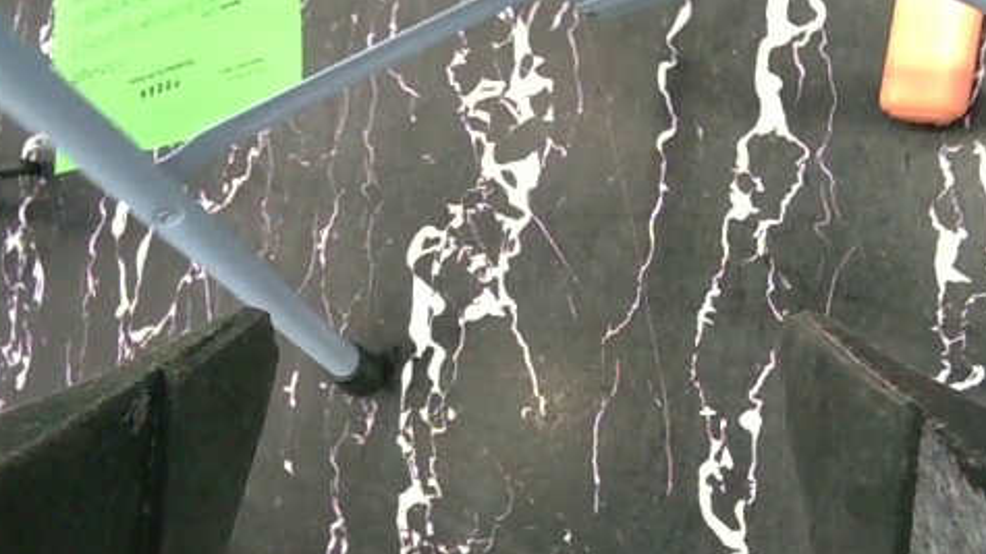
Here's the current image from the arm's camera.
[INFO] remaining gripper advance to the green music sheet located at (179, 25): 0.293 m
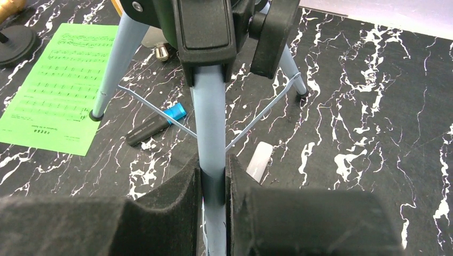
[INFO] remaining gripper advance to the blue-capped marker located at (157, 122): 0.170 m
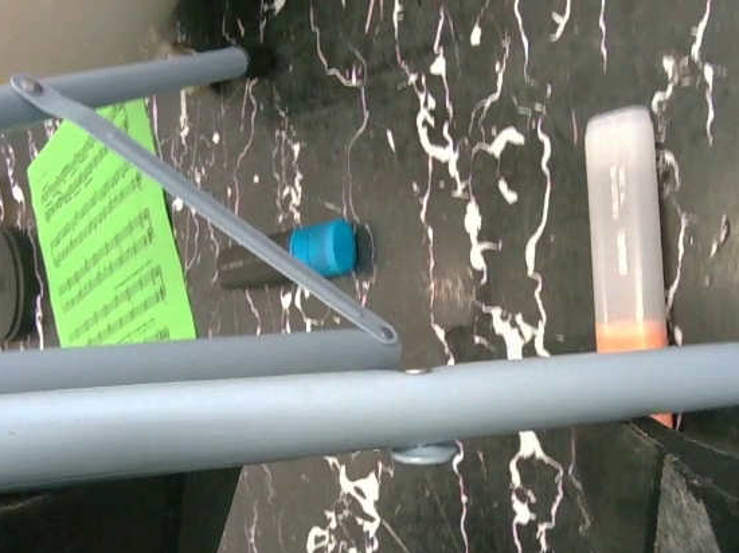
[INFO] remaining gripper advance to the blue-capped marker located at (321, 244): 0.128 m
